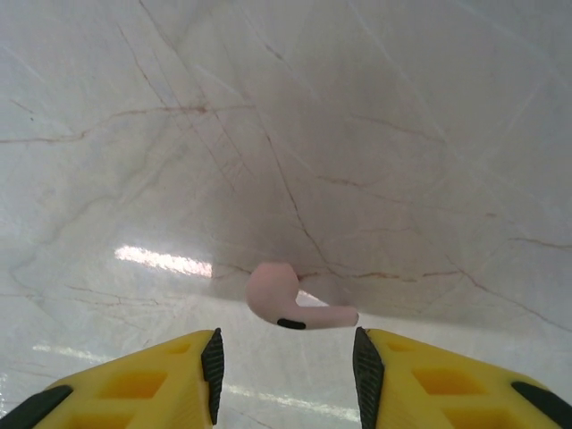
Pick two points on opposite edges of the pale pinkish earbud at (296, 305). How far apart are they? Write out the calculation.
Physical span ~ 2.6 cm
Opposite edges: (251, 275), (329, 327)
Span in pixels = sqrt((329 - 251)**2 + (327 - 275)**2) = 94 px
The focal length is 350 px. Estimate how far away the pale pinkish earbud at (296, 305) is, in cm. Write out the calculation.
Distance from the camera = focal length * physical span / span in pixels = 350 * 2.6 / 94 = 9.7 cm
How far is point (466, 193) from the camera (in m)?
0.090
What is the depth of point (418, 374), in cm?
6.8
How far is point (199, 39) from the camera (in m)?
0.086
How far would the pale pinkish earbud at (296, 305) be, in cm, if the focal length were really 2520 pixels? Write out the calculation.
Distance from the camera = focal length * physical span / span in pixels = 2520 * 2.6 / 94 = 69.7 cm
